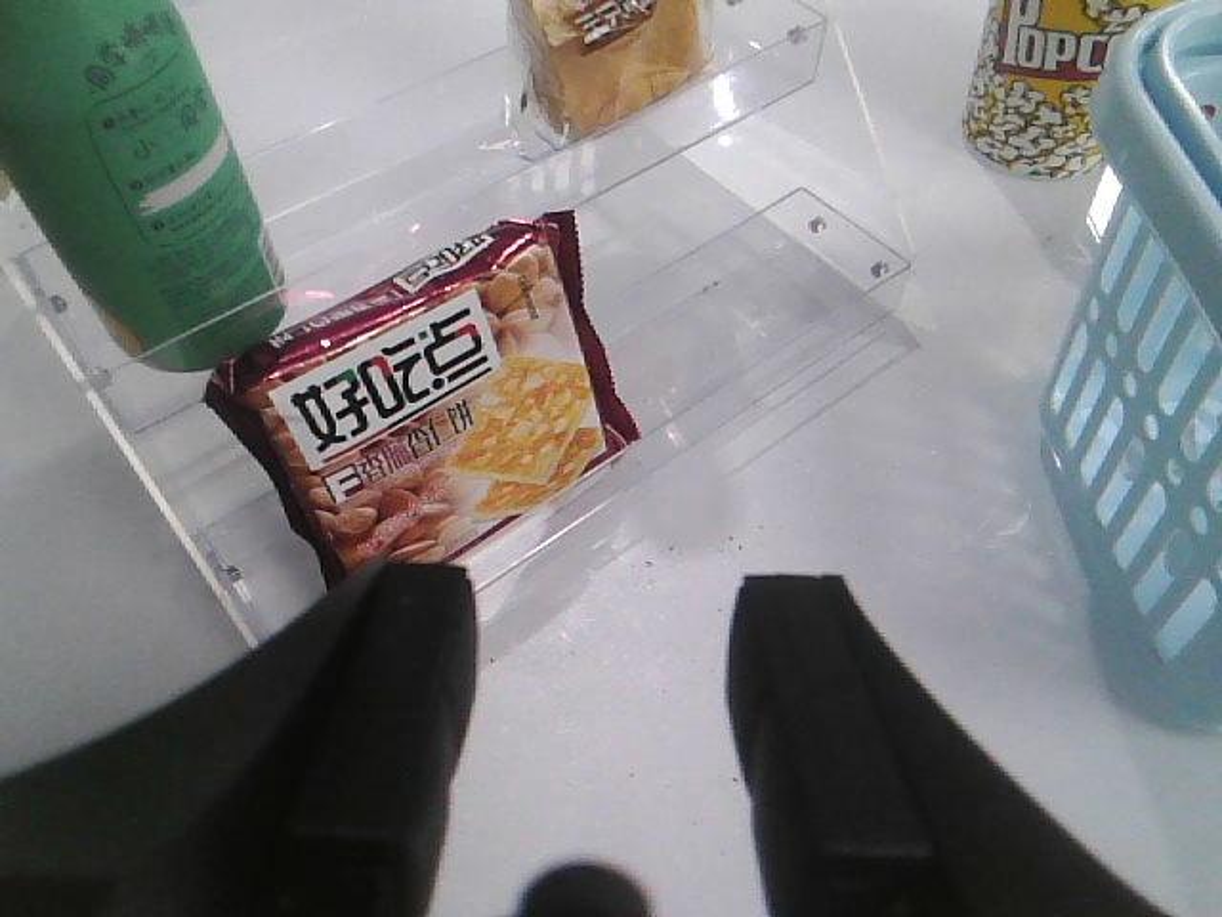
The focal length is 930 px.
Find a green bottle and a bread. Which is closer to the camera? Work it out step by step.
Green bottle: pixel (134, 172), depth ≈ 27.5 cm
Bread: pixel (611, 58), depth ≈ 38.1 cm
Compare the depths: 27.5 < 38.1
Answer: green bottle
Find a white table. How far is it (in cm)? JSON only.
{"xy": [631, 633], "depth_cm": 38.3}
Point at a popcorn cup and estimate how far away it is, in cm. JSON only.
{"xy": [1041, 86], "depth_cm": 50.8}
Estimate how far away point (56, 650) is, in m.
0.383
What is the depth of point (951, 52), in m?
0.633
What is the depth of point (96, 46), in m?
0.250
